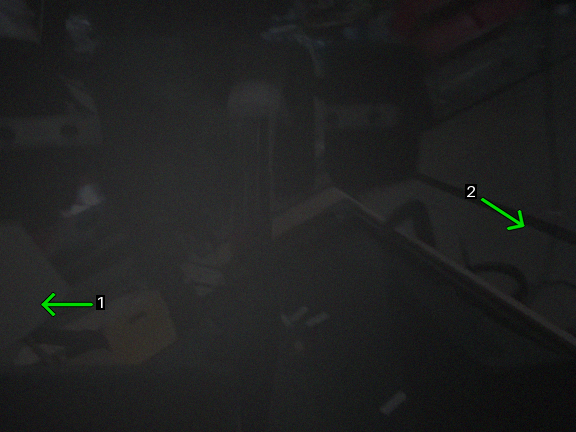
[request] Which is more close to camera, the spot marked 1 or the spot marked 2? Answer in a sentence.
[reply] The spot marked 1 sits closer.
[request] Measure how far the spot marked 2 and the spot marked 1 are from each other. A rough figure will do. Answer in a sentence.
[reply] It's about 2.0 m.
